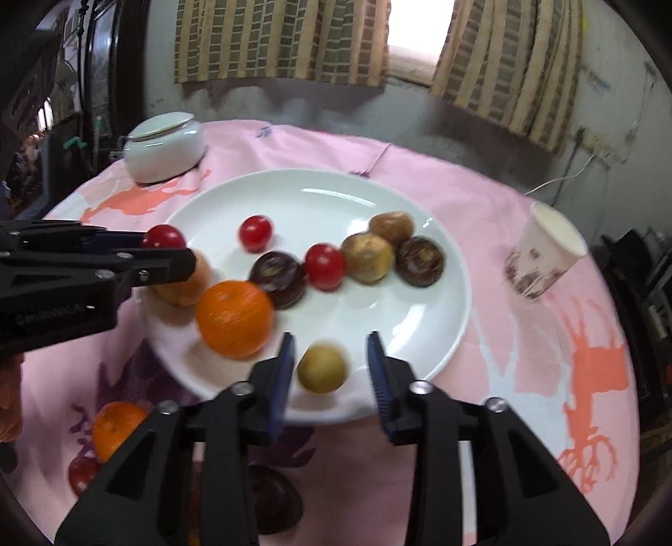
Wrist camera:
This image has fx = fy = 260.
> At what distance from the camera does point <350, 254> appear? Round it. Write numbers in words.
Nineteen centimetres
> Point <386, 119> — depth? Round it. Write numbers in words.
Seventy-seven centimetres
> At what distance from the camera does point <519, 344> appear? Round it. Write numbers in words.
Seventeen centimetres
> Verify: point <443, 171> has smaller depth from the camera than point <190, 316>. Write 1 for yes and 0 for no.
0
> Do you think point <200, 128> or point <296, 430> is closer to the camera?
Point <296, 430>
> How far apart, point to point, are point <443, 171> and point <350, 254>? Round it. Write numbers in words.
Twenty-nine centimetres
